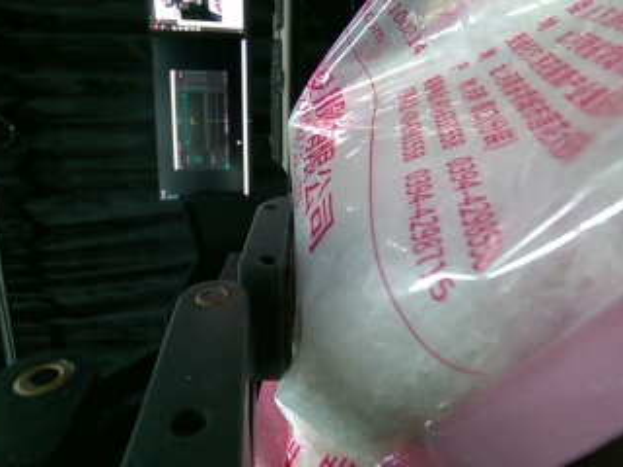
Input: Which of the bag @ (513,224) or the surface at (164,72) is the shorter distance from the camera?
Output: the bag @ (513,224)
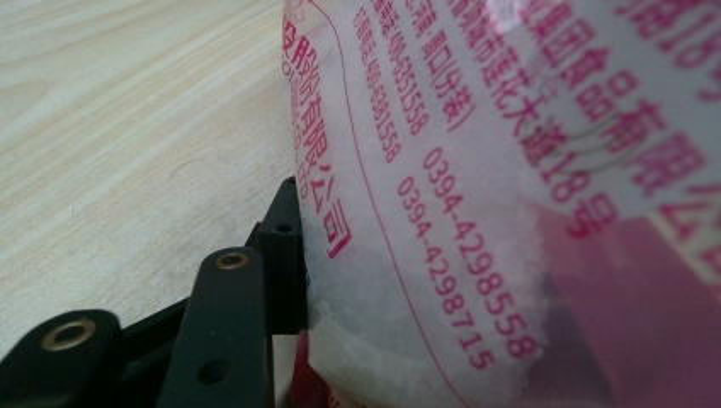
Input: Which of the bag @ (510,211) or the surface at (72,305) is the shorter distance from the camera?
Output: the bag @ (510,211)
